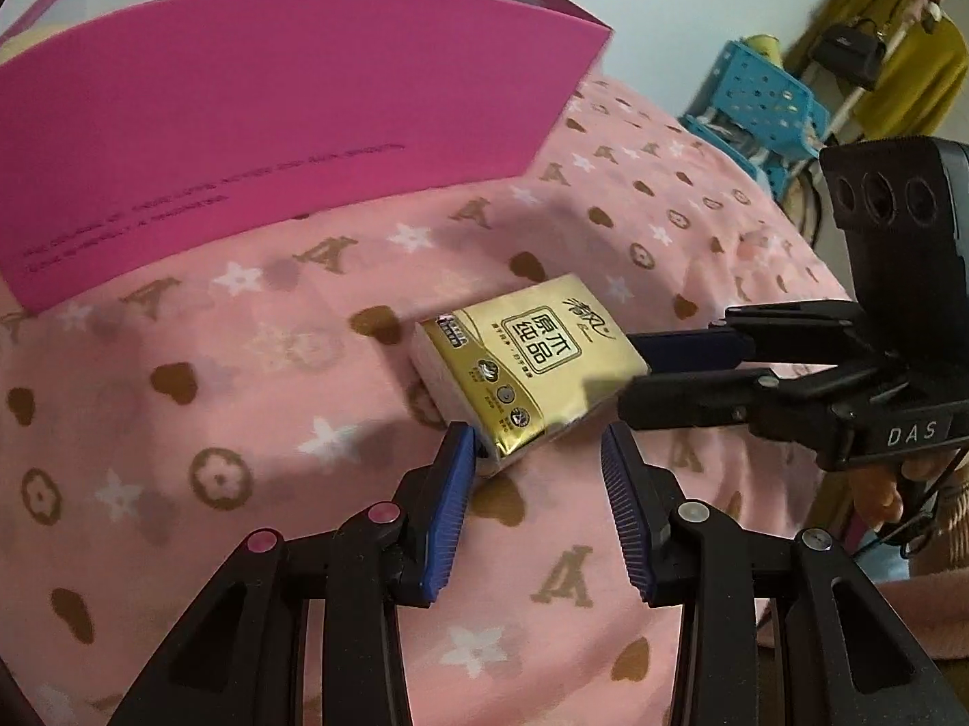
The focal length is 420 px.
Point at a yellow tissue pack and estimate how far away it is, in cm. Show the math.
Pixel: (521, 364)
Edges: (489, 300), (566, 427)
Size in the image = √((566 - 489)² + (427 - 300)²) = 149 px
True size ≈ 5.0 cm
Depth = focal length · true size / size in the image = 420 · 5.0 / 149 = 14.1 cm
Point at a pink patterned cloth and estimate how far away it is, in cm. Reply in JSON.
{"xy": [236, 386], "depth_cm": 11.1}
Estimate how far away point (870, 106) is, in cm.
72.8
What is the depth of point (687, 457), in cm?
16.7
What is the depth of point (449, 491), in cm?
8.7
